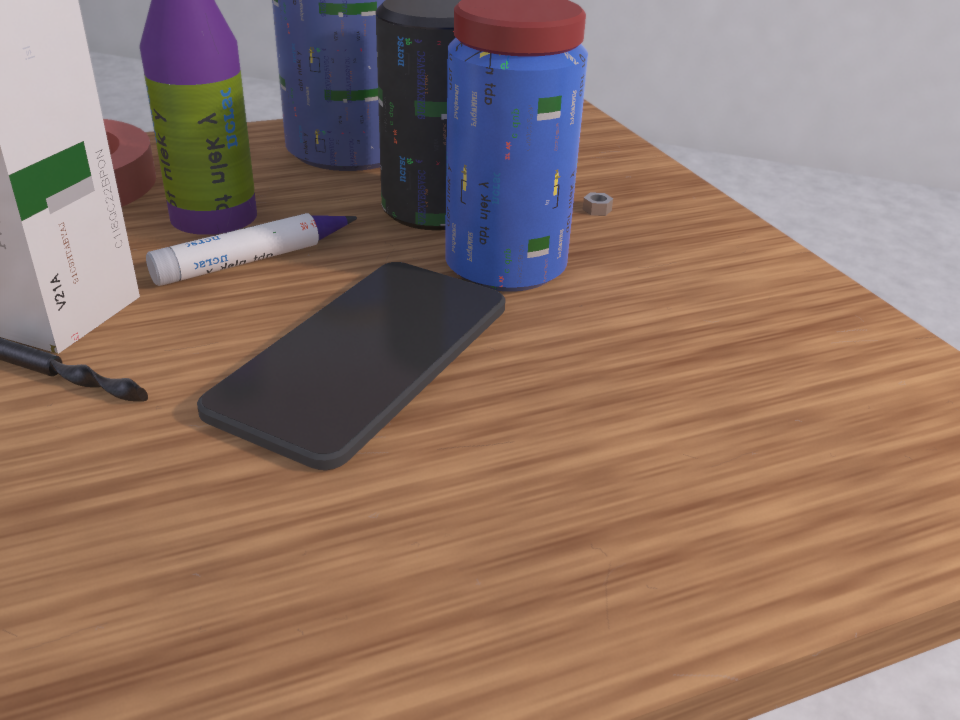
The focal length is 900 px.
> Okay, the nut near <597, 204> versus the jar near <513, 139>: which one's closer to the camera? Reply in plain English.
It looks like the jar is nearer.
> How far do you reckon the nut near <597, 204> is from the phone near <351, 365>? Reply in plain English.
I'd say 9 inches.
> Distance from camera to pixel <265, 445>: does it exceed 20 inches?
No.
> Which of the phone near <351, 365> or the marker near <240, 247> is the shorter distance from the camera? Reply in plain English.
The phone is nearer the lens.
> Is the separation between pixel <542, 474> and the camera under 10 inches?
No.
> Distance of pixel <17, 698> from the lens? Reply in plain English.
11 inches, roughly.
